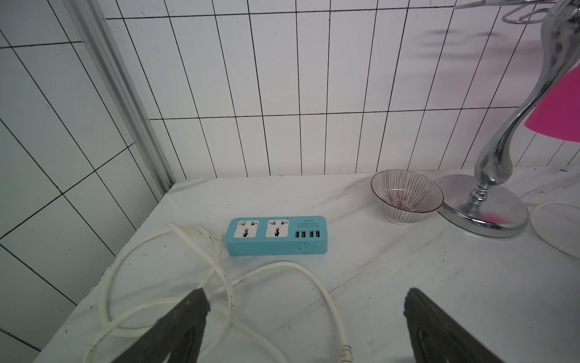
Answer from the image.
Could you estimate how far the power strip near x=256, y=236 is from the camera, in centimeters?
approx. 30.4 cm

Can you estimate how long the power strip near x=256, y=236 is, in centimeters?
approx. 15.3 cm

